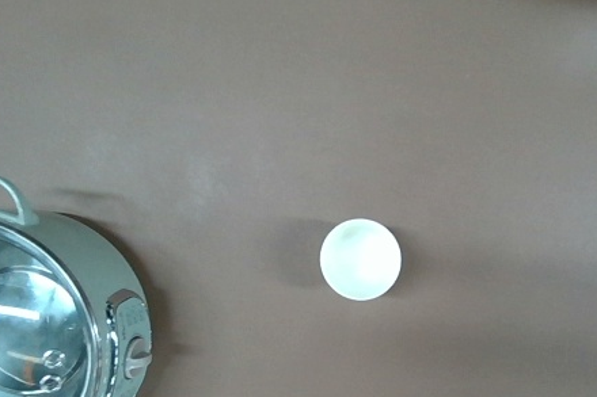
Prompt: Would panning the wrist camera slightly right bring the pot at x=12, y=340 nearer the image centre?
Response: no

Prompt: Does hugging the left side of the frame give less or more clearance from the pot at x=12, y=340 than hugging the right side?
Response: less

